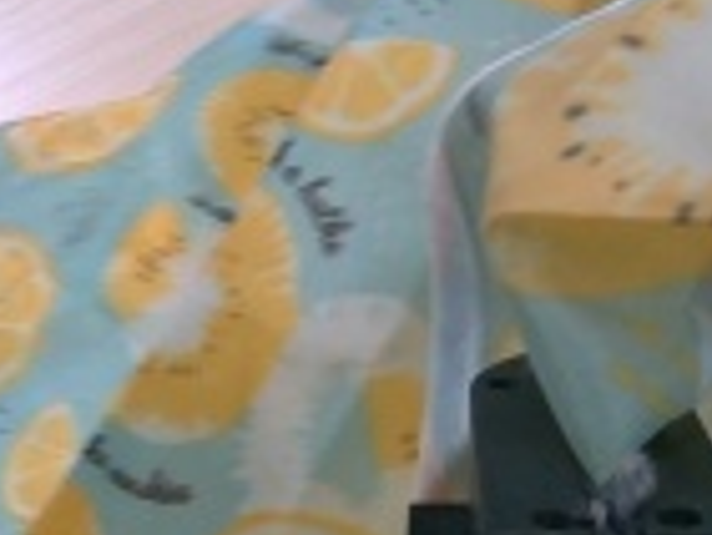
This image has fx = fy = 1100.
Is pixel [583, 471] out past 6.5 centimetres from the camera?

yes

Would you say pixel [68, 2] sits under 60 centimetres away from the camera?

yes

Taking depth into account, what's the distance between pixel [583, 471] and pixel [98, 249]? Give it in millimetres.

Somewhere around 217 millimetres.

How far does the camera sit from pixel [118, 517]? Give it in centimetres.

Maybe 23.4 centimetres.

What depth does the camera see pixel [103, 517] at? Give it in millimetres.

I'd say 235 millimetres.

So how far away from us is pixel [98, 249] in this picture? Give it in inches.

That's 11.3 inches.

